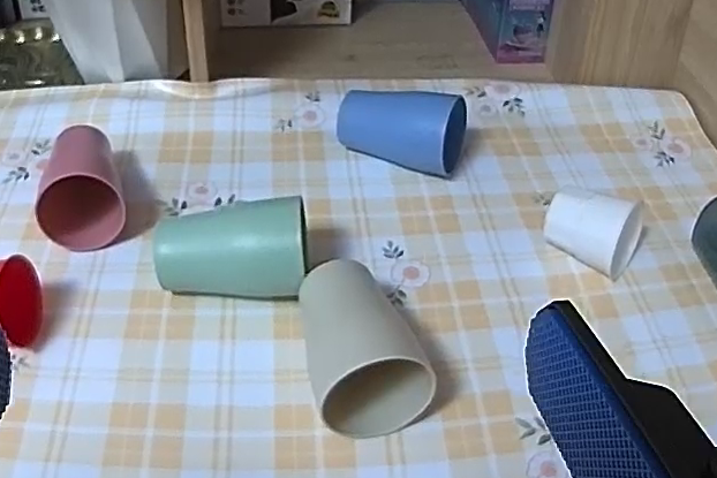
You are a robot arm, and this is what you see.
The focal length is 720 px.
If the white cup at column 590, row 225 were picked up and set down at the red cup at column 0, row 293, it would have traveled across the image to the left.
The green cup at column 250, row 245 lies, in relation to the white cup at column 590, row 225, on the left side of it in the image.
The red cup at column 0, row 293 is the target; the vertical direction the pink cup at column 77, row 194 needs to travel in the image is down.
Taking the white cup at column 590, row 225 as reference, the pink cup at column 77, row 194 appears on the left side in the photo.
